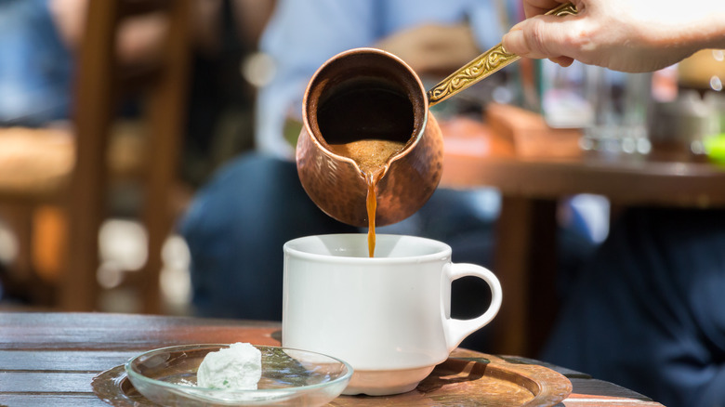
### Judge whether the white ceramic cup at (376, 307) lies more than 400 millimeters away from the camera. Reply YES or NO.
YES

### Judge whether the white sweet on dish at (231, 368) lies more than 290 millimeters away from the camera. Reply YES or NO.
YES

### Judge whether the cup rim at (364, 259) lies more than 1000 millimeters away from the camera. Reply YES or NO.
NO

### Judge whether point (713, 3) lies more than 600 millimeters away from the camera. Reply YES or NO.
YES

### Judge whether point (349, 266) lies more than 400 millimeters away from the camera. Reply YES or NO.
YES

### Judge whether point (379, 151) lies more than 950 millimeters away from the camera. Reply YES or NO.
NO

